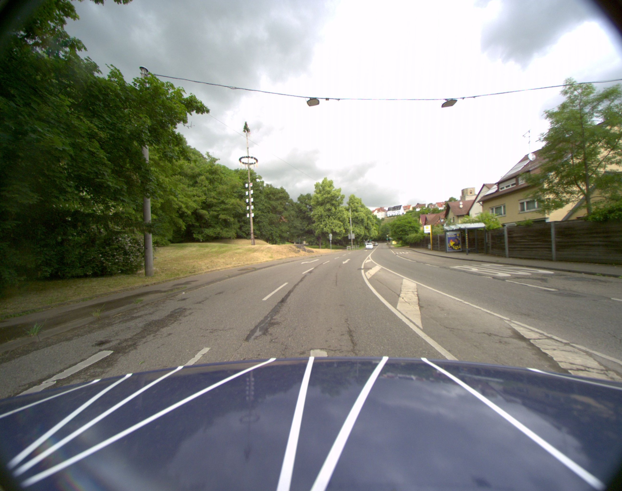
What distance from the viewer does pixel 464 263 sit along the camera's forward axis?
48.9 feet

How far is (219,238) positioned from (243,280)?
3625 cm

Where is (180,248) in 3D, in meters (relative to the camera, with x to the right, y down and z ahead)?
(-14.94, 0.03, 24.68)

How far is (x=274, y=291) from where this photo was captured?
8.03 metres

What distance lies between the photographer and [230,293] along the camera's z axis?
8.09 metres

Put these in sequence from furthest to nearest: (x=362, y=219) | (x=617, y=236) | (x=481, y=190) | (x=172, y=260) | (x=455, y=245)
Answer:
(x=362, y=219) > (x=481, y=190) > (x=455, y=245) > (x=172, y=260) > (x=617, y=236)

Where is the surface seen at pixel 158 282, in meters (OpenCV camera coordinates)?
(-6.88, 1.55, 9.77)

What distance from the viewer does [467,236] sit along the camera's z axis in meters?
21.6

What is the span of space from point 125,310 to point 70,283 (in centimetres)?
567

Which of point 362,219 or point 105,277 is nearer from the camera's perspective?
point 105,277

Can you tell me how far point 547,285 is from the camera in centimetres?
756

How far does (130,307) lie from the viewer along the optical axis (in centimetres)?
612

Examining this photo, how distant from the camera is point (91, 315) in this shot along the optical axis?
218 inches

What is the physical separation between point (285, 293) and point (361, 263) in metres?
11.2

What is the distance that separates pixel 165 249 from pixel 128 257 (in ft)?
41.2

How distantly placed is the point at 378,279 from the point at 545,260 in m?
9.76

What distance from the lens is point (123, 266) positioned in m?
10.6

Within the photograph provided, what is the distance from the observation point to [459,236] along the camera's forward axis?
73.1ft

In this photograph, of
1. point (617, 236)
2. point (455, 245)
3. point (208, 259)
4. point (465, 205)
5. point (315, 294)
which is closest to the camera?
point (315, 294)

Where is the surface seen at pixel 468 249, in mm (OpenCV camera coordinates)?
(14520, 193, 20317)

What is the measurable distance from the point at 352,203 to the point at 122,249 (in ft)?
183

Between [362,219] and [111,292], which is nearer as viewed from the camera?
[111,292]
